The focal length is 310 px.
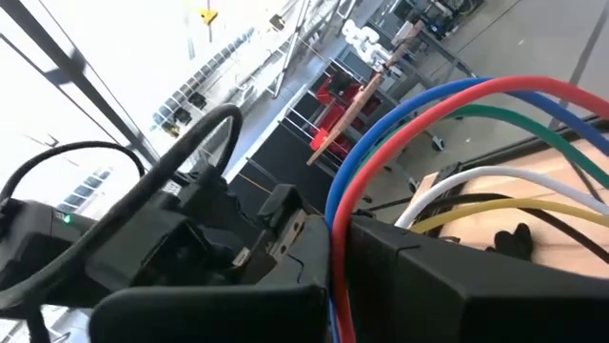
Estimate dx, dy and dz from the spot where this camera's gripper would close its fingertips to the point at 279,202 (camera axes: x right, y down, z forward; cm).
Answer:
(-2.9, 0.2, 10.9)

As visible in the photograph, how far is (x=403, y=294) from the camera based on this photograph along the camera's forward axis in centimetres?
5.6

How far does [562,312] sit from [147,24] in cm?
378.8

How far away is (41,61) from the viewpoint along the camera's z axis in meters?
1.46

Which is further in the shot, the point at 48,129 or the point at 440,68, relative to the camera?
the point at 440,68

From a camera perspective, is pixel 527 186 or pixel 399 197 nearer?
pixel 527 186

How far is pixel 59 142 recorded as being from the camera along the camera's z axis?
3.15m

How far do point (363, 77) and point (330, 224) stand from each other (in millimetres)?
4341

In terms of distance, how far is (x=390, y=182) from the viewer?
12.613 feet

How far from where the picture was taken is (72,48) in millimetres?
1577

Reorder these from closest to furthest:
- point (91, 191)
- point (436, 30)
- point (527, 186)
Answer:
1. point (527, 186)
2. point (91, 191)
3. point (436, 30)

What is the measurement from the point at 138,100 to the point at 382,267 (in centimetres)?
425.9

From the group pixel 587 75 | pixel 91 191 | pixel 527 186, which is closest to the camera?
pixel 527 186

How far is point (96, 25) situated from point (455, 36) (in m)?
5.20

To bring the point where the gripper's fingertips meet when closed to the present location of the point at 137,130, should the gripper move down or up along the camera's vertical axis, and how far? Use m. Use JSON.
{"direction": "up", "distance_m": 0.392}

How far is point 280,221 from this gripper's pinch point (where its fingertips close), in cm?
11.5

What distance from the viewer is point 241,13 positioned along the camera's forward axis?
4.20 m

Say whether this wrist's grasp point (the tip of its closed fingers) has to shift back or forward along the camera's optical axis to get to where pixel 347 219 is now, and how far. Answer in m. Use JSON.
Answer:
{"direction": "back", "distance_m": 0.018}

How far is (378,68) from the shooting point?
3.27m

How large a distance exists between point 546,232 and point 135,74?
390.8cm

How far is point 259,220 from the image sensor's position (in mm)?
216

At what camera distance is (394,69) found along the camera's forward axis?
3446mm

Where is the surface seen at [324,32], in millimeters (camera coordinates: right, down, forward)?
(321, -2321, 5076)

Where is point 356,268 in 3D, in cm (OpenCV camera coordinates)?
(1.4, 2.6, 8.4)

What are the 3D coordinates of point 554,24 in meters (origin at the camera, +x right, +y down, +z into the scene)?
(2.333, -1.397, 2.861)

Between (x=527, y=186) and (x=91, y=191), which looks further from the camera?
(x=91, y=191)

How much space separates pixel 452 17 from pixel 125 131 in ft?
17.37
